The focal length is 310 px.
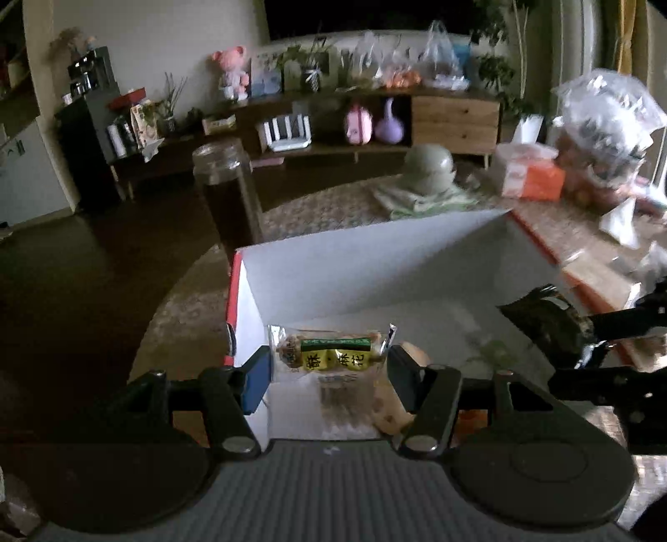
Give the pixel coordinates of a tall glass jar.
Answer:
(225, 195)

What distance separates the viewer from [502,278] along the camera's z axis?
31.8cm

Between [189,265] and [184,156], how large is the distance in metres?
0.854

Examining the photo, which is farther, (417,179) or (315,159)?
(315,159)

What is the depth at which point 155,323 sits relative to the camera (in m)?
0.361

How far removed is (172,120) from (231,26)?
0.766 metres

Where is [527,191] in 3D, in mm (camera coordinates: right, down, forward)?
(366, -159, 482)

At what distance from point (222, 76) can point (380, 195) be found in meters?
1.731

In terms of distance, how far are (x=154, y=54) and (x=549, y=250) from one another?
2432mm

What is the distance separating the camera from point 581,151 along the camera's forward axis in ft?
1.405

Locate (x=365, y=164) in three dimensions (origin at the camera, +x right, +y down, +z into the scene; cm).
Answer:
(20.8, -68.2, 179.7)

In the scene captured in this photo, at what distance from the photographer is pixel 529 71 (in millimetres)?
1231

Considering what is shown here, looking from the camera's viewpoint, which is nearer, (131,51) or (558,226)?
(558,226)

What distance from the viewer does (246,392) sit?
9.5 cm

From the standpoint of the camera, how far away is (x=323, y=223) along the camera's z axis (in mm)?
487

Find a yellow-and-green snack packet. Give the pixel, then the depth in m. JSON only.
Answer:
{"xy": [333, 352], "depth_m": 0.143}

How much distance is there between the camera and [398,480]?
4.8 centimetres

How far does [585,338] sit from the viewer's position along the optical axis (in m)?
0.139

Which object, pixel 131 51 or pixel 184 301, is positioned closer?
pixel 184 301
